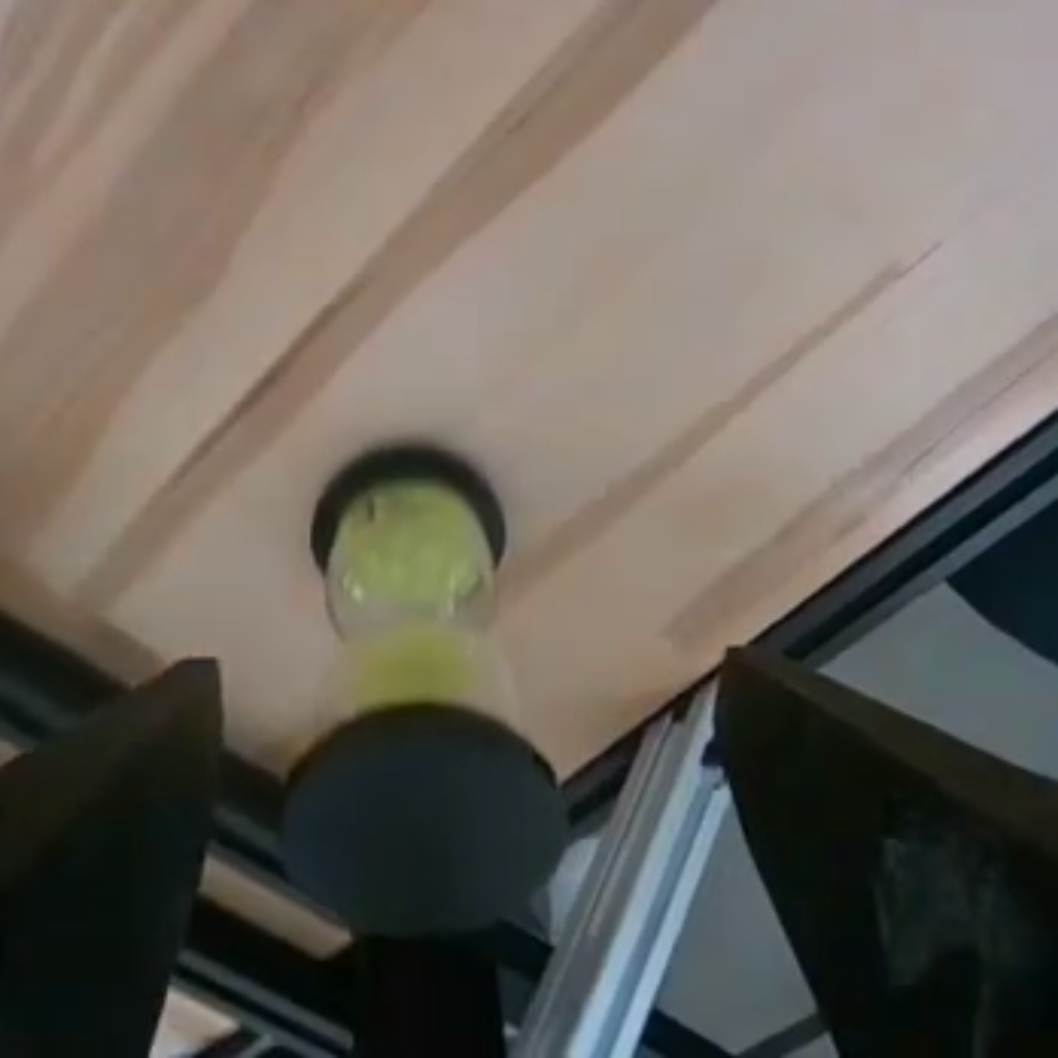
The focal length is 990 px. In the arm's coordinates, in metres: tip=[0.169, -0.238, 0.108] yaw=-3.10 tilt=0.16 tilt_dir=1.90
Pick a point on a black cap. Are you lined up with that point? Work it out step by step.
Black cap: pixel (424, 819)
Going straight down, the gripper lands at: (414, 337)
Error right in the image ≈ -0.005 m
Error up in the image ≈ -0.046 m
Image right, in the arm's axes = (cos(yaw), sin(yaw)) = (cos(-3.10), sin(-3.10)) = (-0.999, -0.042)
Image up, in the arm's axes = (-sin(yaw), cos(yaw)) = (0.042, -0.999)
Move = error right * image right + error up * image up = -0.005 * (-0.999, -0.042) + (-0.046) * (0.042, -0.999) = (0.003, 0.046) m
Target = tip + move = (0.169, -0.238) + (0.003, 0.046) = (0.172, -0.192) m
Distance to move = sqrt(0.003^2 + 0.046^2) = 0.046 m
Lined up (within 0.02 m)? 0.046 >= 0.02, so no
